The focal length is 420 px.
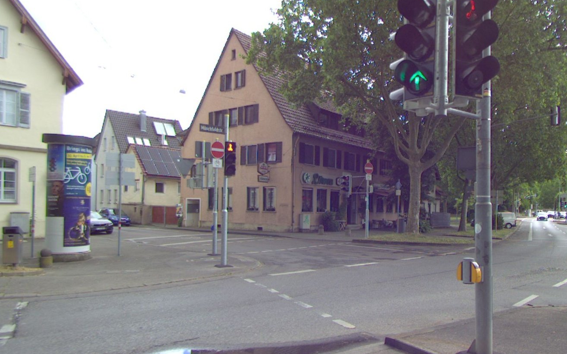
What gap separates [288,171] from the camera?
1116 inches

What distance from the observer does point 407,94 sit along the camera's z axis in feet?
12.4

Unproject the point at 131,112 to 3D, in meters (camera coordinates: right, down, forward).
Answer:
(-17.61, -7.11, 51.95)

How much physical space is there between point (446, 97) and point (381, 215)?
34.5 meters

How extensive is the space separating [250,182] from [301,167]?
3.98 metres

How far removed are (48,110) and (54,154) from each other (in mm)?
10075

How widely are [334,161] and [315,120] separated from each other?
130 inches

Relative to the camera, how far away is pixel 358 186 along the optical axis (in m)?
34.4

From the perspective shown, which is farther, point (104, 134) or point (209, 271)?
point (104, 134)

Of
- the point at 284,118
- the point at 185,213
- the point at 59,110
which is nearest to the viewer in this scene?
the point at 59,110

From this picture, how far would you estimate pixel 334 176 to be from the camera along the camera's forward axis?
105ft

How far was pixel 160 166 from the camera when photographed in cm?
4185

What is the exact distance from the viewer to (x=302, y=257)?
45.6 ft

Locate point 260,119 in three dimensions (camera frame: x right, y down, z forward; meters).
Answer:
(-1.59, -3.83, 30.32)

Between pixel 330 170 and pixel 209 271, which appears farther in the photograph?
pixel 330 170

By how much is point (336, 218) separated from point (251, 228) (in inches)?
238

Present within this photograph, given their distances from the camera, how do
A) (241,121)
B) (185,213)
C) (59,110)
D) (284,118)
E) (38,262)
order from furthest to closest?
(185,213) > (241,121) > (284,118) > (59,110) > (38,262)

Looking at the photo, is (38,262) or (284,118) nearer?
(38,262)

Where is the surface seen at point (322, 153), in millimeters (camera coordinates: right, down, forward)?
(2908, -1597, 30987)

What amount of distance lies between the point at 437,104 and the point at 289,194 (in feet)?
80.5

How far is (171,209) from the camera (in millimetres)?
38065

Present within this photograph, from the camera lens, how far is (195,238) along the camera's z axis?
21.2 metres

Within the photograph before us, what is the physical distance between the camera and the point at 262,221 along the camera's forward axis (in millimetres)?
29601
